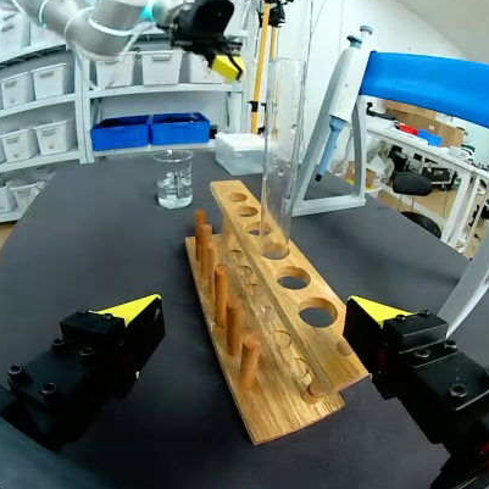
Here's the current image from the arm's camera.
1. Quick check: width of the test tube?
about 1.9 cm
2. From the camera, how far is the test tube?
about 13.1 cm
